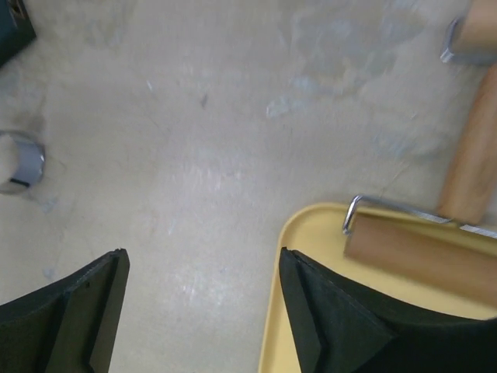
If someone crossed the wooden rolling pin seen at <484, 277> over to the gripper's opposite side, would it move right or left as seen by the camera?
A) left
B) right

A)

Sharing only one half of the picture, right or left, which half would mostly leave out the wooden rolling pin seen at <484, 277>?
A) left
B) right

A)

